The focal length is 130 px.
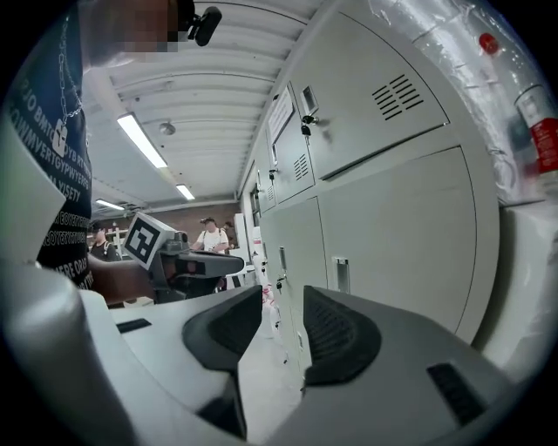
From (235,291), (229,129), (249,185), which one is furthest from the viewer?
(249,185)

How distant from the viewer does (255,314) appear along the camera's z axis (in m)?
0.093

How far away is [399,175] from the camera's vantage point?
0.470 ft

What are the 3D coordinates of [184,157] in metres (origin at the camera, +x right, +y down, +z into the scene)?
(-1.950, -1.314, 2.154)

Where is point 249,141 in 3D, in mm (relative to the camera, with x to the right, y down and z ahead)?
(-588, -1535, 2242)

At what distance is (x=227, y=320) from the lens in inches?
2.26

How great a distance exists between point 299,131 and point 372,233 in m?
0.347

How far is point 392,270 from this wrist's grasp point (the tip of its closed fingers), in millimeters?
194

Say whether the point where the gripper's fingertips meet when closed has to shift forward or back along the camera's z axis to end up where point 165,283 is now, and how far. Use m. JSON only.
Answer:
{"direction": "forward", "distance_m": 0.038}

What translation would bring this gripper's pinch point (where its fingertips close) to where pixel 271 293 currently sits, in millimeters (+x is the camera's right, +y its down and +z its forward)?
(-108, 861, 1432)

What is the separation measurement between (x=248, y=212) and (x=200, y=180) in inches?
70.33

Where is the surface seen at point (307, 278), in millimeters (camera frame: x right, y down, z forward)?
(86, 182, 400)

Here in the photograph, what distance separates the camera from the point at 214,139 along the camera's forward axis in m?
1.947

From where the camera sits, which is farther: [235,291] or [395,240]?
[395,240]

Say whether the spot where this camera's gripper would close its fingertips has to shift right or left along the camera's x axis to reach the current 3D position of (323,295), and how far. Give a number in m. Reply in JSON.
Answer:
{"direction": "right", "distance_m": 0.037}

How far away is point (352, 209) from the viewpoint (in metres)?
0.231

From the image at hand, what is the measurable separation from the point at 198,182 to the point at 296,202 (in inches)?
161.10

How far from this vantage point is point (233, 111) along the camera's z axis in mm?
1442

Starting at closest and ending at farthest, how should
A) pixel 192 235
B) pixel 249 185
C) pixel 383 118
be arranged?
pixel 383 118 → pixel 249 185 → pixel 192 235

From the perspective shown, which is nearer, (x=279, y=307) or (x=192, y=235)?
(x=279, y=307)

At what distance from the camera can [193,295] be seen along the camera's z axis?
0.656 ft

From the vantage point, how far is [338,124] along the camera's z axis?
214mm

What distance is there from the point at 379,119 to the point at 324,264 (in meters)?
0.329

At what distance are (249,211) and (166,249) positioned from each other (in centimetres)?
434.7

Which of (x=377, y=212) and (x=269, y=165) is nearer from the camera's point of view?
(x=377, y=212)

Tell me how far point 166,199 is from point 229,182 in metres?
2.552

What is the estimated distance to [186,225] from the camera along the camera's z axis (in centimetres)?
440.1
